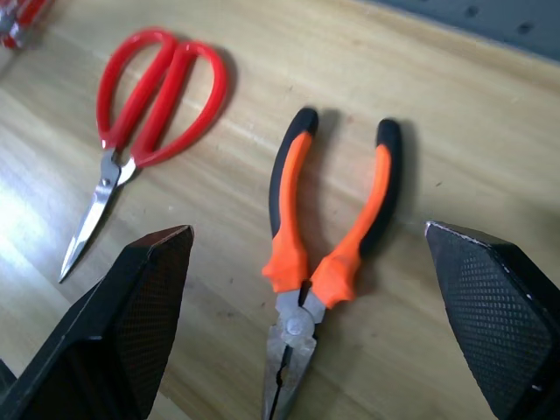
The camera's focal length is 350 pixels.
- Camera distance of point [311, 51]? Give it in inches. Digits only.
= 7.7
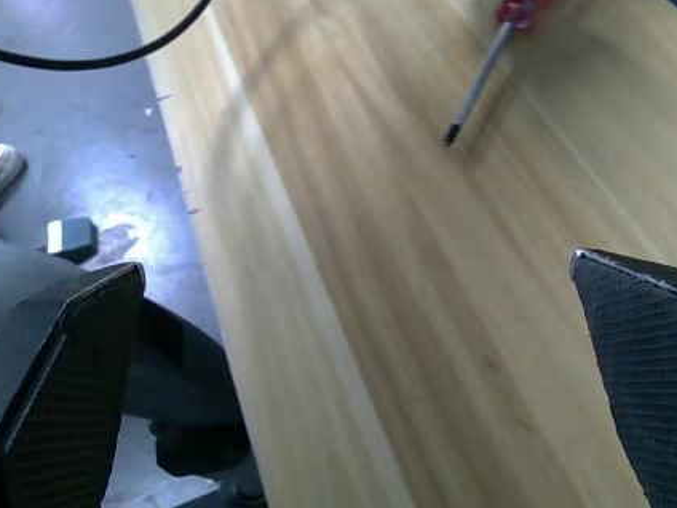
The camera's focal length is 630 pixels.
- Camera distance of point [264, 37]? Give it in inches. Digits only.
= 15.8
